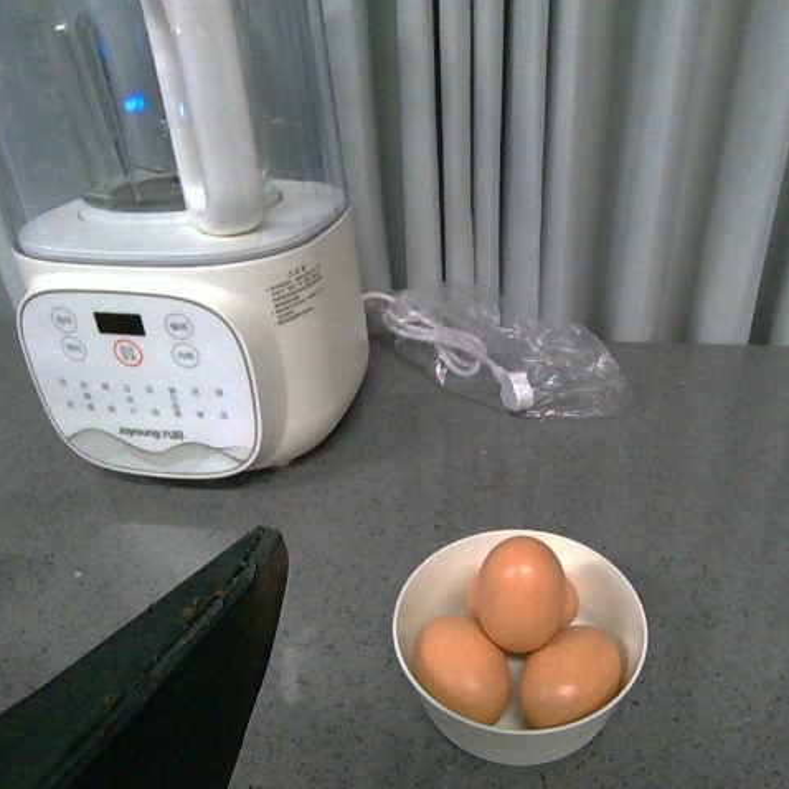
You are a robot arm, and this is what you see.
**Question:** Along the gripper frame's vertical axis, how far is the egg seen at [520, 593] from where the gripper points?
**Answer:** down by 15.0 cm

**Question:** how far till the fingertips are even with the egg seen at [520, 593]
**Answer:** around 13.4 cm

